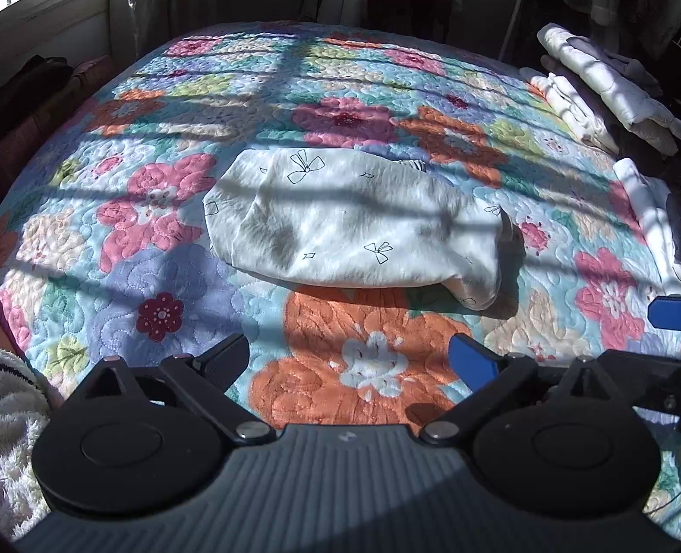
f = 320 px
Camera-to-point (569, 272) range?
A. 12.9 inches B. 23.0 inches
A.
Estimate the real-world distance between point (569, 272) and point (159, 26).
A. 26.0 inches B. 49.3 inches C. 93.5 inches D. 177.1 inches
B.
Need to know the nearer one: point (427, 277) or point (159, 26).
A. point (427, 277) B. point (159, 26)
A.
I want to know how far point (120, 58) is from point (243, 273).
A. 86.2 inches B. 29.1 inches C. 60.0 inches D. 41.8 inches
D.
